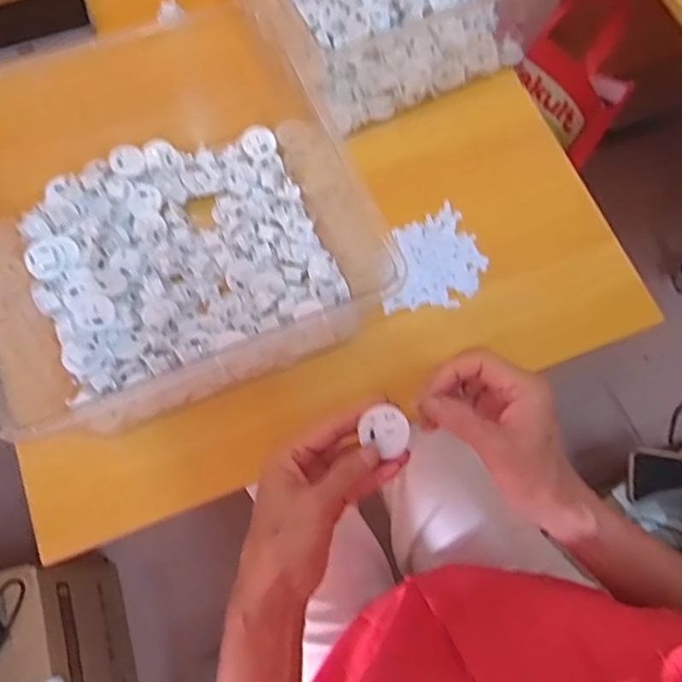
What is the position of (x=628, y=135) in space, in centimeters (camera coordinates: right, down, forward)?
(52.2, -37.3, 110.9)

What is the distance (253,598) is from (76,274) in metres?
0.344

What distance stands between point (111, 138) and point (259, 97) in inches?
6.36

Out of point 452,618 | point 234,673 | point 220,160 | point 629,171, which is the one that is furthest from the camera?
point 629,171

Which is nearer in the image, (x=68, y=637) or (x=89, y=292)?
(x=89, y=292)

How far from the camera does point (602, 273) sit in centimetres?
62.8

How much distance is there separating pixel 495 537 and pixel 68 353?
41.3 centimetres

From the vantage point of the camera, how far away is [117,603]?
0.941m

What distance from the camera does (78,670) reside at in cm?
73.0

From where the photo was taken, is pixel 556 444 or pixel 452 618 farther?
pixel 452 618

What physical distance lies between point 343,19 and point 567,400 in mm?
757

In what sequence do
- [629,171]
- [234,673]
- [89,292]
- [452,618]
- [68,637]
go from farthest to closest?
[629,171], [68,637], [89,292], [452,618], [234,673]

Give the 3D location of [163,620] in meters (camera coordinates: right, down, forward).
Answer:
(-0.294, 0.464, 1.012)

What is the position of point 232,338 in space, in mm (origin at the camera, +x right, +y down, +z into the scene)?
(-94, -2, 529)

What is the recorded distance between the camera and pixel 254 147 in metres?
0.608

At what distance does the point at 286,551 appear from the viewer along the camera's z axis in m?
0.350

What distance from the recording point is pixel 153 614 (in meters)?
1.002

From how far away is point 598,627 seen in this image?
34.0cm

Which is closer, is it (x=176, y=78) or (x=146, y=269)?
(x=146, y=269)

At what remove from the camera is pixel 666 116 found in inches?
41.40

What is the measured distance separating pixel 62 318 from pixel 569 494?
429 millimetres

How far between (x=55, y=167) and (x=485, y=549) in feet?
1.854

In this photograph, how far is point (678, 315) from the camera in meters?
1.134
